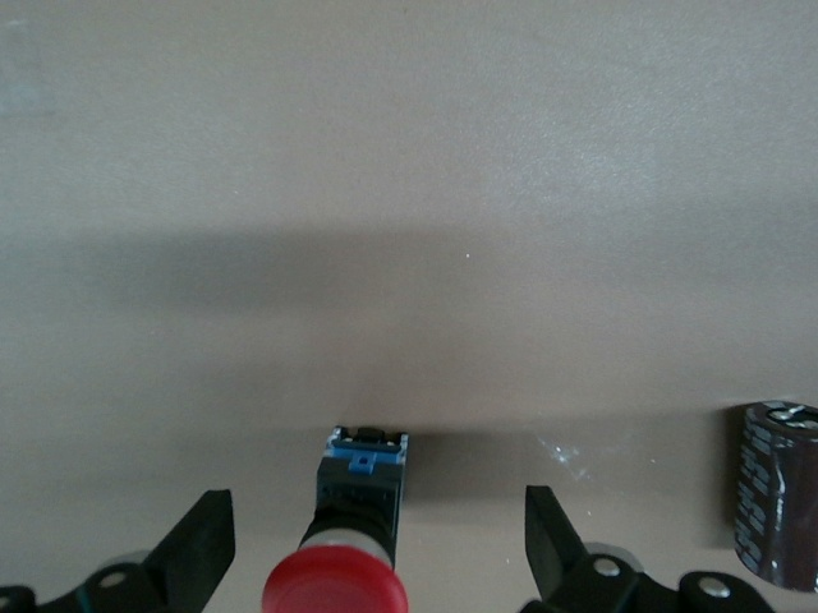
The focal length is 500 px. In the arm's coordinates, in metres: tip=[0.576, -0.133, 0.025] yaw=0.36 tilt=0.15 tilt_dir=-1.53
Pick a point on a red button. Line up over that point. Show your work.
Red button: at (335, 584)
Going straight down, the gripper lands at: (381, 499)
Offset right in the image ≈ -0.006 m
Offset up in the image ≈ 0.006 m, ignoring height (the point only appears below the landing spot because of the viewpoint)
Image right, in the arm's axes = (cos(yaw), sin(yaw)) = (cos(0.36), sin(0.36)) = (0.936, 0.352)
Image up, in the arm's axes = (-sin(yaw), cos(yaw)) = (-0.352, 0.936)
Move = offset right · image right + offset up · image up = -0.006 · (0.936, 0.352) + 0.006 · (-0.352, 0.936) = (-0.008, 0.004) m
New position = tip + move = (0.576, -0.133) + (-0.008, 0.004) = (0.568, -0.129) m
Distance to move = √((-0.008)² + 0.004²) = 0.009 m
Lined up to begin with (within 0.02 m)? 0.009 < 0.02, so yes
